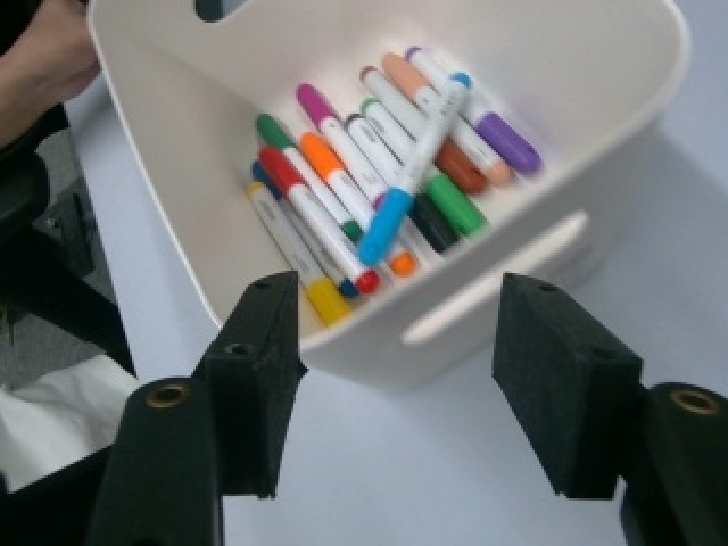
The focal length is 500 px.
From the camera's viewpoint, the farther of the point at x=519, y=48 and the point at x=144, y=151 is the point at x=519, y=48.
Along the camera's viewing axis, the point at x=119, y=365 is 460 mm out.
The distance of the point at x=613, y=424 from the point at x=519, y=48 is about 264 mm.
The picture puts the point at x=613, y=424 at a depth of 73 mm.
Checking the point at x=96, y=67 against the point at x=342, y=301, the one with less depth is the point at x=342, y=301.
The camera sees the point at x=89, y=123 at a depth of 461 mm.
